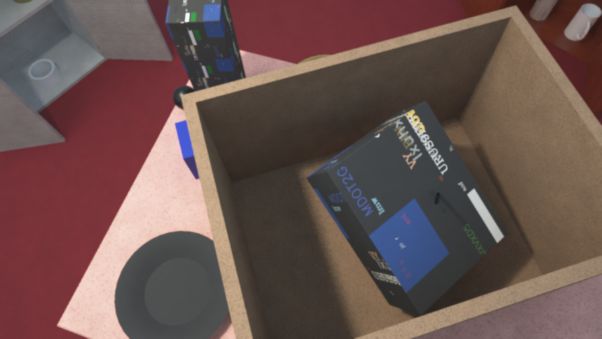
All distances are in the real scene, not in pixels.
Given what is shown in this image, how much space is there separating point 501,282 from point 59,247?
1.275m

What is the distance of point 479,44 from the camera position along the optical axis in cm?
53.3

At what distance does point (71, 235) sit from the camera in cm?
136.2

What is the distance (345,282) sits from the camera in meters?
0.593

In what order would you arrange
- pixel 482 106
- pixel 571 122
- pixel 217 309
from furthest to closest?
pixel 482 106 → pixel 217 309 → pixel 571 122

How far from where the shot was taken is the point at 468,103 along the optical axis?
65.0 centimetres

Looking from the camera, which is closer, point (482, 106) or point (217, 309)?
point (217, 309)

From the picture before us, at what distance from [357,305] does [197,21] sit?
41.8 cm

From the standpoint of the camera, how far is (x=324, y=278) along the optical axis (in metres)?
0.596

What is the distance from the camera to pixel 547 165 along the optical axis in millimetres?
515

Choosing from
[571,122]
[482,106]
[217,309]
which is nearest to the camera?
[571,122]

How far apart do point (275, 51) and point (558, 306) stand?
4.323 feet

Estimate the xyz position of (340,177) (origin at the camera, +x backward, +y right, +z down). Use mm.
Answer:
(-467, 42, 8)

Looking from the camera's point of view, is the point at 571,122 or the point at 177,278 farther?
the point at 177,278

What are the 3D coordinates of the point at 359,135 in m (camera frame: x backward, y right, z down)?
(-0.651, 0.087, -0.051)

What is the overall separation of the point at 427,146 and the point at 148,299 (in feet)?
1.372

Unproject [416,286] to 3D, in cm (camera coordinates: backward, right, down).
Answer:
(-48.2, 12.9, 12.9)

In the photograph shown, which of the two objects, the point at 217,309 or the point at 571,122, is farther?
the point at 217,309

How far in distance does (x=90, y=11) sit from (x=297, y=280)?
4.187 feet

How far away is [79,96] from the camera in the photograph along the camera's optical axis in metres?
1.588

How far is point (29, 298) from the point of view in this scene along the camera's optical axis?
1282 millimetres

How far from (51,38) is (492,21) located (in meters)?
1.710

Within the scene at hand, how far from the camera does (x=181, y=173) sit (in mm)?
675
